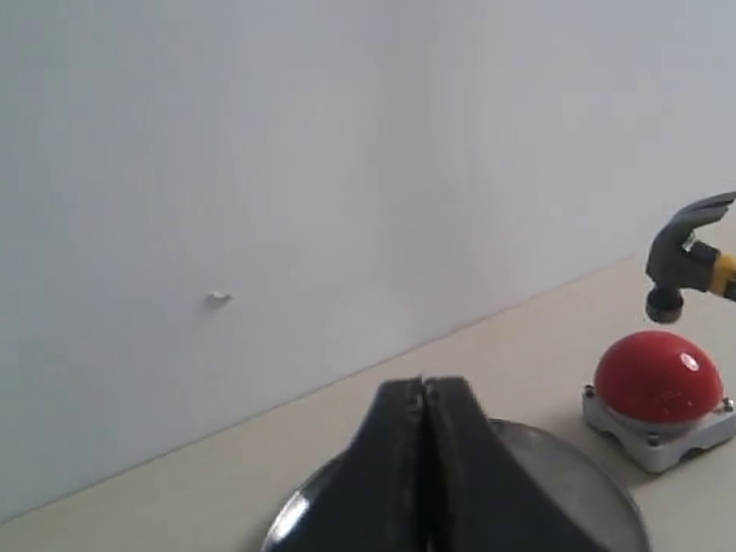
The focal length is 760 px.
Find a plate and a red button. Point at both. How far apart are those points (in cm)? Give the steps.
Plate: at (600, 506), depth ≈ 52.0 cm
Red button: at (661, 376), depth ≈ 54.6 cm
Difference in the image plane ≈ 9.7 cm
Depth difference = 54.6 - 52.0 = 2.6 cm
Total distance = √(difference in the image plane² + depth difference²) = √(9.7² + 2.6²) = 10.0 cm
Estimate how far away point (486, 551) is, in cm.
7.1
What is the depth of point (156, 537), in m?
0.573
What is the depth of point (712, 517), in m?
0.507
